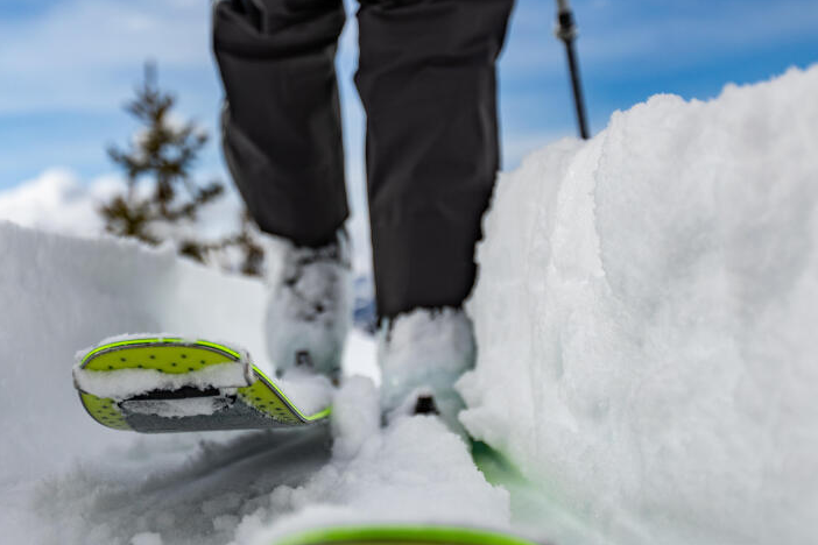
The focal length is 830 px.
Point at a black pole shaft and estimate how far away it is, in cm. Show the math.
Position in the image: (577, 91)
Opposite edges: (569, 41), (585, 139)
Apparent span = √((585 - 569)² + (139 - 41)²) = 99 px
True span ≈ 16.3 cm
Depth = focal length × true span / apparent span = 830 × 16.3 / 99 = 136.7 cm
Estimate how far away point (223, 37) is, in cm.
85.9
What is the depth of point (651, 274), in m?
0.450
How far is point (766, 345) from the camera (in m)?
0.383
